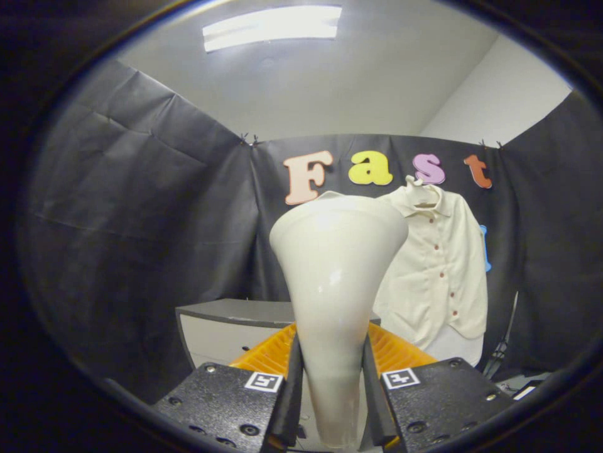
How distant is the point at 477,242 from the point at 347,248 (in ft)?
2.223

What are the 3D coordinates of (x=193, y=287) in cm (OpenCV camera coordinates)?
(-43.1, 26.0, 69.5)

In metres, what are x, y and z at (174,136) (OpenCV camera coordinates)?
(-0.597, -0.464, 0.711)

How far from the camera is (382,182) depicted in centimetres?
98.9

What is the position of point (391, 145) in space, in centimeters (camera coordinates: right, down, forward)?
(51.8, -56.6, 106.0)

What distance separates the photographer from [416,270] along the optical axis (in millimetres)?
521

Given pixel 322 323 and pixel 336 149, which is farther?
pixel 336 149

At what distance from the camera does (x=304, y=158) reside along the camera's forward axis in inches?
42.72

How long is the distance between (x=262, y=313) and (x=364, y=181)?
2.774ft

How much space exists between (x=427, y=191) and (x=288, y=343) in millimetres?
706

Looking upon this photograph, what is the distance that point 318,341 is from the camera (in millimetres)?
95

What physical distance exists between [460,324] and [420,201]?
1.619 feet

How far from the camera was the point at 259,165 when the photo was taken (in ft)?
3.612

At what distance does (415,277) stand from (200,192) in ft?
2.980

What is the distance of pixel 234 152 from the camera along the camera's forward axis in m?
1.039

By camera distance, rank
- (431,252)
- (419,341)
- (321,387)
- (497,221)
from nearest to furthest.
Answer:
(321,387) < (419,341) < (431,252) < (497,221)

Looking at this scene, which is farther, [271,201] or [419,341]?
[271,201]

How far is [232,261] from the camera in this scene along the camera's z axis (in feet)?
2.735

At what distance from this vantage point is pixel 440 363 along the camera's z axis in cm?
5.3

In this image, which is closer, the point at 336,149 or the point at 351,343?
the point at 351,343

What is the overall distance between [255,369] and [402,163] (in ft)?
3.969

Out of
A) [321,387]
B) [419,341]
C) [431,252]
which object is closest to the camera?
[321,387]

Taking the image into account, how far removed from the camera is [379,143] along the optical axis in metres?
1.075
